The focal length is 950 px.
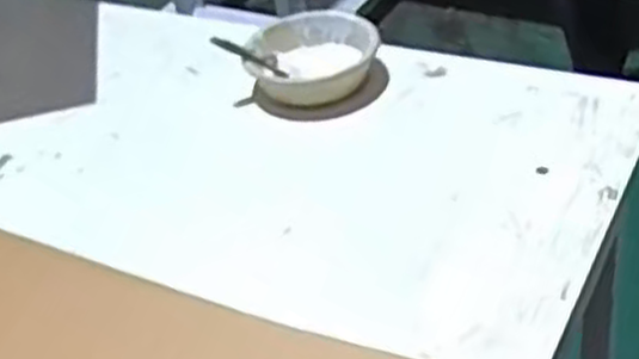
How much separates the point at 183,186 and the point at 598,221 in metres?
0.531

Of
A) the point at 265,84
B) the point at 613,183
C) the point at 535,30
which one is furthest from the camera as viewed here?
the point at 535,30

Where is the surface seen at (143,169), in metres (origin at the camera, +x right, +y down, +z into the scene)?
(-0.238, -0.013, 1.292)

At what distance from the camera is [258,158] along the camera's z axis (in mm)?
1270

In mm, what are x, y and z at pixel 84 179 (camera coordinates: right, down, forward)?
(-319, 0, 1295)

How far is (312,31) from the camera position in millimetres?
1487

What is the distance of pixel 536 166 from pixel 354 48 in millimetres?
344

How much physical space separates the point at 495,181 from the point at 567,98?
0.195 meters

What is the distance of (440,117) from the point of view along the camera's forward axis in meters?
1.293

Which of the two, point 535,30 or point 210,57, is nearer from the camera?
point 210,57

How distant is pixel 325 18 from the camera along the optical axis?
1.491 meters

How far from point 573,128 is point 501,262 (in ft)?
0.877

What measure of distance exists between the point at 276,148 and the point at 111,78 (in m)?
0.385

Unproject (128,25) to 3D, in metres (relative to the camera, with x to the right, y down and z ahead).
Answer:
(-0.315, -0.255, 1.571)

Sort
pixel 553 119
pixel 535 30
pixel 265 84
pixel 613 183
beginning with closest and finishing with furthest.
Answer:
pixel 613 183 < pixel 553 119 < pixel 265 84 < pixel 535 30

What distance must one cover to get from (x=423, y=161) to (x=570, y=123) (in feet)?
0.648

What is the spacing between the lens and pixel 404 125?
1.294 m

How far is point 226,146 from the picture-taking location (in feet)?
4.259

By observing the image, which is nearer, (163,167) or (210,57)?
(163,167)

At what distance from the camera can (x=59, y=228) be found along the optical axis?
125.2cm

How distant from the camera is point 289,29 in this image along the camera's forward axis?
4.868ft

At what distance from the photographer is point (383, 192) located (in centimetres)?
118.8

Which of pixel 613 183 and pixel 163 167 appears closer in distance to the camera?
pixel 613 183
